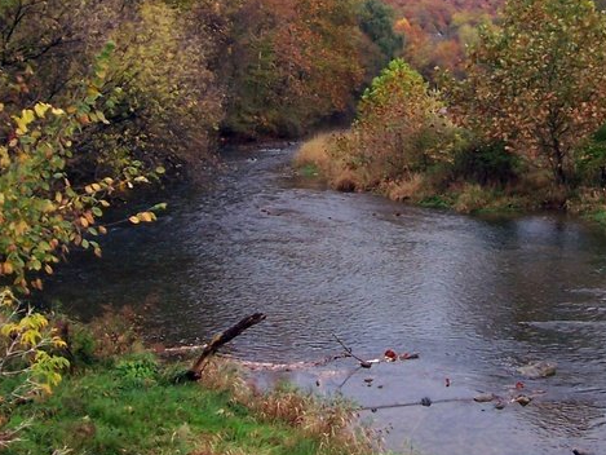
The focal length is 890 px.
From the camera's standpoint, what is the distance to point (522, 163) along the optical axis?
85.6 feet

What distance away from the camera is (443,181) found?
90.4ft

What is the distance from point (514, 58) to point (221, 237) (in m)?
9.80

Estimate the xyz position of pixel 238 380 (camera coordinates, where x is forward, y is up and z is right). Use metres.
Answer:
(10.64, -1.78, -0.74)

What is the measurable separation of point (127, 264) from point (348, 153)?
13.8m

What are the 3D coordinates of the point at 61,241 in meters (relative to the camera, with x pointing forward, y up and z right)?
(6.82, -0.09, -1.79)

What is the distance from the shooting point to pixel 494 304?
15313 millimetres

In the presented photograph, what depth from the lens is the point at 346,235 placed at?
2177 centimetres

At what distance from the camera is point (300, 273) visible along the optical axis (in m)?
17.9

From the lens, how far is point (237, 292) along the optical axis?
53.9ft

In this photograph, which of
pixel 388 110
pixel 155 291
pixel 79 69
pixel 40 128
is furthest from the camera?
pixel 388 110

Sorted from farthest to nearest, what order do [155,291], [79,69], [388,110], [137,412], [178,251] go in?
[388,110] → [178,251] → [155,291] → [79,69] → [137,412]

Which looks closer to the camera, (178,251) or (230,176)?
(178,251)

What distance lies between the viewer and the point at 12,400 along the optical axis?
7.92m

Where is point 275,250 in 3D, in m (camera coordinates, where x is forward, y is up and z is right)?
(20.11, -0.50, -0.59)

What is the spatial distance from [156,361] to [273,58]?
106 ft

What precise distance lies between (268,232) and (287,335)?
842 centimetres

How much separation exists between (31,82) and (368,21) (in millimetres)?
47584

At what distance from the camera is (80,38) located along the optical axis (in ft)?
46.5

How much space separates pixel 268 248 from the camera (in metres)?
20.3

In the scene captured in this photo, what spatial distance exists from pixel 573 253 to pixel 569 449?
10.1m

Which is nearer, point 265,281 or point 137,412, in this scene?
point 137,412

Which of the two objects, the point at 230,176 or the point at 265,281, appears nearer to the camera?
the point at 265,281
